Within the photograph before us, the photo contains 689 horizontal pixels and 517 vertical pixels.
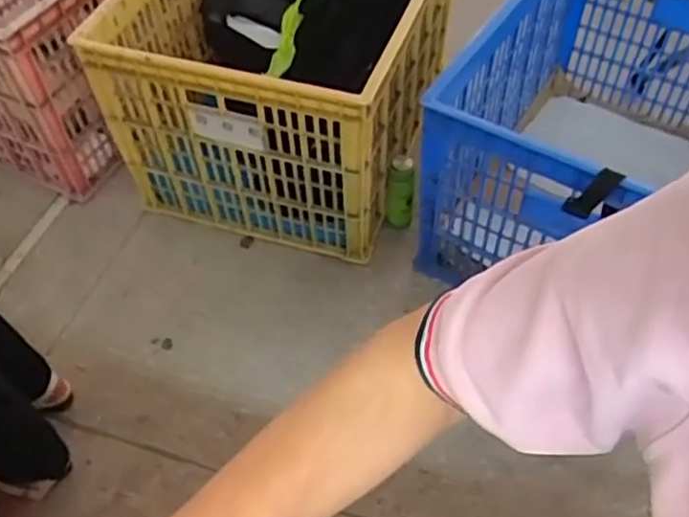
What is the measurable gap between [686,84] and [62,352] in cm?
166.9

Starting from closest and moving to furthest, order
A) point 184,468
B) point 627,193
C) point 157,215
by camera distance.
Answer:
point 627,193 < point 184,468 < point 157,215

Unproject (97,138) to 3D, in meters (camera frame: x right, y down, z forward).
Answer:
(-0.696, -0.338, 1.989)

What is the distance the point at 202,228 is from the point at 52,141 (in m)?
0.48

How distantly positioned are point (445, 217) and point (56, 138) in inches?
42.02

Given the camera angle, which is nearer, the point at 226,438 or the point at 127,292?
the point at 226,438

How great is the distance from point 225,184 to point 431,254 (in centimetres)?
53.1

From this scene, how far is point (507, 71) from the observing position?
154.9cm

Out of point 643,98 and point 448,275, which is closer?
point 448,275

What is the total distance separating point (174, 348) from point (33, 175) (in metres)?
0.82

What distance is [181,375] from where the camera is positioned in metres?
1.57

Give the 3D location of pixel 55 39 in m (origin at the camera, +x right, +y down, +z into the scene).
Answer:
(-0.735, -0.557, 1.812)

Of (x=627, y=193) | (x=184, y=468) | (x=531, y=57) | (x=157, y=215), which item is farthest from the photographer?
(x=157, y=215)

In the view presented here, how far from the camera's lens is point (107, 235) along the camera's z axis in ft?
6.32

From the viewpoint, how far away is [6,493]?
4.351ft

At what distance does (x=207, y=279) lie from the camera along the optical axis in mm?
1705

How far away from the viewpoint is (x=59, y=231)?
6.278 feet

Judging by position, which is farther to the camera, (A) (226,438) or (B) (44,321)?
(B) (44,321)

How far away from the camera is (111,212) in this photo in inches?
76.93

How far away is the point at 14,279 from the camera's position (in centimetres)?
168.9

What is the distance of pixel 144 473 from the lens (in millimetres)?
1438

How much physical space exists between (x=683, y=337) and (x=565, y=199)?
1070mm

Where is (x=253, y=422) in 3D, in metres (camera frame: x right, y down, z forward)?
(-0.195, 0.351, 1.482)
